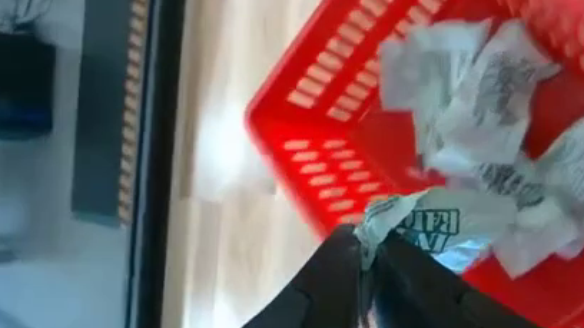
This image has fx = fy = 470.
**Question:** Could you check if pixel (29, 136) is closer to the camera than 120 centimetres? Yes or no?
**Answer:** No

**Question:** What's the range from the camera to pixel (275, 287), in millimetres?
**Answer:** Around 258 millimetres.

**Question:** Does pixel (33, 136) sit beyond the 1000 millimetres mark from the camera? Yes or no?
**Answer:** Yes

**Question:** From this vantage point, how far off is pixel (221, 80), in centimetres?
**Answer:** 29.7 centimetres or so.

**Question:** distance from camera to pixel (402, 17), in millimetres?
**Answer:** Roughly 190 millimetres from the viewpoint.

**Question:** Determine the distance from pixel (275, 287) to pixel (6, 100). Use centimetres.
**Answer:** The distance is about 241.9 centimetres.

